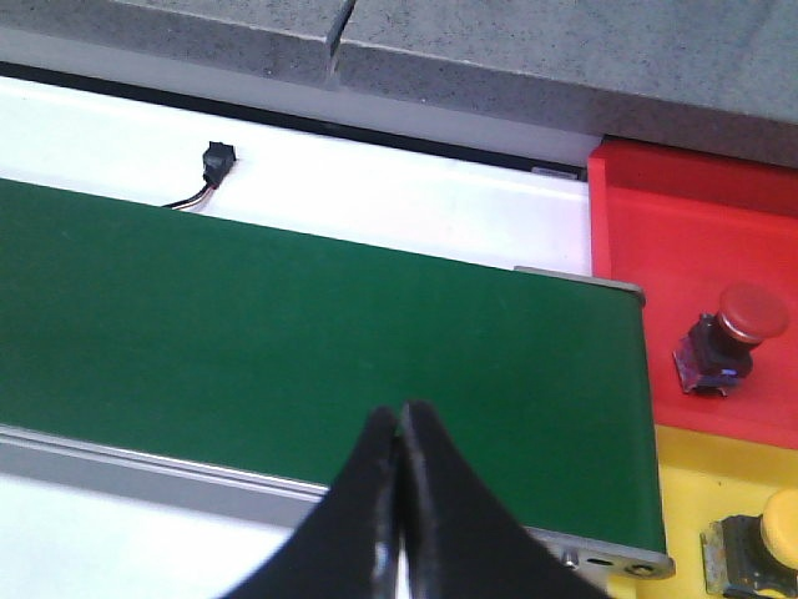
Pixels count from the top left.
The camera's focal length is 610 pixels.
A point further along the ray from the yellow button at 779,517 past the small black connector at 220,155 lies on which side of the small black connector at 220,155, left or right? Left
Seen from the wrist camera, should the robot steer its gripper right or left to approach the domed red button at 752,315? Right
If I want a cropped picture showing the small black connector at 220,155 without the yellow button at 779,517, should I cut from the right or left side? Right
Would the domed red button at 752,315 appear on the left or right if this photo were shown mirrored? Left
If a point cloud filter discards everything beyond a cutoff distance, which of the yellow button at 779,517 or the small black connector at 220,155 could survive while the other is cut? The yellow button
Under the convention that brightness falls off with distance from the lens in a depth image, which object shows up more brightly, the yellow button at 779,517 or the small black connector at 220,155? The yellow button
